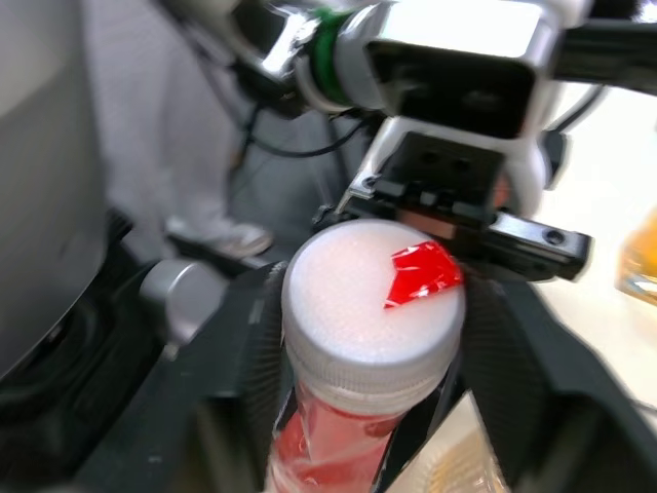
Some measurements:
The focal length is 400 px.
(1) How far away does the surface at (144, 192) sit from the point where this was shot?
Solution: 88.4 cm
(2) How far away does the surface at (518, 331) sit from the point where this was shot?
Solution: 6.6 cm
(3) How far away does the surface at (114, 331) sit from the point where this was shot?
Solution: 39.2 cm
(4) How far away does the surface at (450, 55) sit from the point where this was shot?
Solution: 9.2 cm
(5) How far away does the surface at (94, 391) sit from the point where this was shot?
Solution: 37.2 cm
